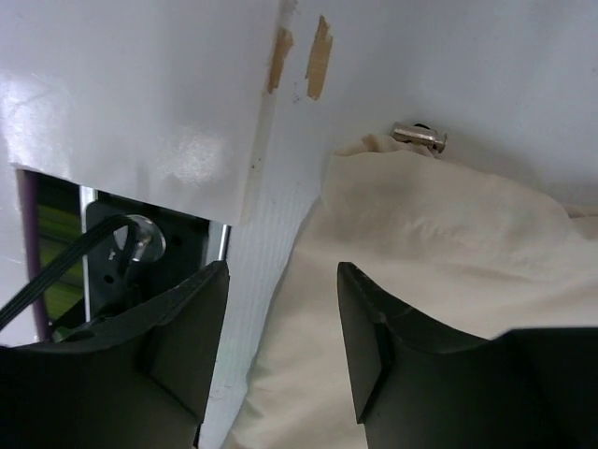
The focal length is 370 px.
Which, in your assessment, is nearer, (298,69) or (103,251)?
(298,69)

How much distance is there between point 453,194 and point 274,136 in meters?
0.09

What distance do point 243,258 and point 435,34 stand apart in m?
0.14

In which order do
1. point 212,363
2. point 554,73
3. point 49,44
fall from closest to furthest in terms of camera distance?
point 212,363
point 554,73
point 49,44

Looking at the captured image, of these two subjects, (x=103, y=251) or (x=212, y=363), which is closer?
(x=212, y=363)

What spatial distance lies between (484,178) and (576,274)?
0.226 ft

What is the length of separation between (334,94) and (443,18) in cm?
5.2

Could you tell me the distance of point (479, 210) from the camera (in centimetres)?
17.3

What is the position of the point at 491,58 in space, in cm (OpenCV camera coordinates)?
(7.8, -7.0, 14.8)

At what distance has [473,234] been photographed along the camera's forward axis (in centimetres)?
17.8

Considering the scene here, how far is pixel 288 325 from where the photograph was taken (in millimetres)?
218

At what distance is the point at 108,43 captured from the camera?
0.537ft

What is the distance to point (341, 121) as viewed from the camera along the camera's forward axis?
0.17 metres

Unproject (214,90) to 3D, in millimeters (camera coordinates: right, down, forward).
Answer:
(-40, -63, 165)

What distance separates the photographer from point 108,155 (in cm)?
18.7

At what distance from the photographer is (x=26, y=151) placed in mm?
194

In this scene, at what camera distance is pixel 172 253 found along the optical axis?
0.671ft
